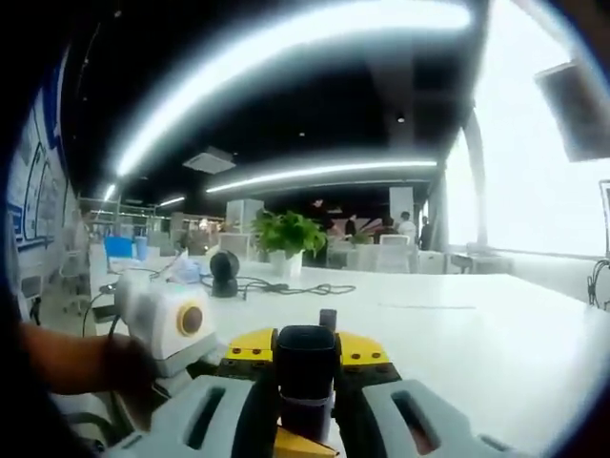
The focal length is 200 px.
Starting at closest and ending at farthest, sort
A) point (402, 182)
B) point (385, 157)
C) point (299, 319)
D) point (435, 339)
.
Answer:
1. point (435, 339)
2. point (299, 319)
3. point (385, 157)
4. point (402, 182)

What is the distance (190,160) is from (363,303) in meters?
4.13

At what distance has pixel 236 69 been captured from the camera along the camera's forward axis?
1.53m

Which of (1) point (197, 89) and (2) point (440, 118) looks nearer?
(1) point (197, 89)

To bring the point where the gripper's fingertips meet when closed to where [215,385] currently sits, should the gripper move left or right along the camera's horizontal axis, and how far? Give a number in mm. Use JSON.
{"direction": "left", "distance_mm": 45}

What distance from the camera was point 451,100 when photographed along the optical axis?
1782mm

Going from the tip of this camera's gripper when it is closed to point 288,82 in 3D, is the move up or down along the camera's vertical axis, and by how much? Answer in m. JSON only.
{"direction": "up", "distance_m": 1.838}

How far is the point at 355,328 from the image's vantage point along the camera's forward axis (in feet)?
1.25

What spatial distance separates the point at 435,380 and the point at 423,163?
4367mm

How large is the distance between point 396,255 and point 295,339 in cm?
142.2

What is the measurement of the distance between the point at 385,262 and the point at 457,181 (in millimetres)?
2755

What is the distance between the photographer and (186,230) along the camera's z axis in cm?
460.0

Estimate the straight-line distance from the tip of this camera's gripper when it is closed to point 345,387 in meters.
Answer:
0.07

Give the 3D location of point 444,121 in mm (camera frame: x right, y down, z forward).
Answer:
(1995, -1744, 2273)

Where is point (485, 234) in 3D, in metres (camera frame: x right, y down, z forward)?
(2.056, -0.009, 1.793)

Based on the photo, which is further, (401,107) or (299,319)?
(401,107)

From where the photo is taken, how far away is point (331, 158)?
12.659 ft

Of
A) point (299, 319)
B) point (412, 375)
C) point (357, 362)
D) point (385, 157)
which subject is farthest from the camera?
point (385, 157)

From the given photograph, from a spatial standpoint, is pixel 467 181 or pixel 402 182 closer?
pixel 467 181

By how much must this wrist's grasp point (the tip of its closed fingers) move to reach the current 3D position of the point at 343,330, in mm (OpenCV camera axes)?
(46, 137, 245)

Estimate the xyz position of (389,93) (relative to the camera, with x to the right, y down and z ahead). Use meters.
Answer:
(0.934, -1.770, 1.960)

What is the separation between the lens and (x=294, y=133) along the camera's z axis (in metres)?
2.98

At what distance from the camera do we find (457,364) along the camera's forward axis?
0.20m

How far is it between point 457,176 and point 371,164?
1.73 m

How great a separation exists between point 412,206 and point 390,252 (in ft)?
12.97

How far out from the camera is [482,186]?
6.034 feet

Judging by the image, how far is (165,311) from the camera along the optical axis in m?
0.10
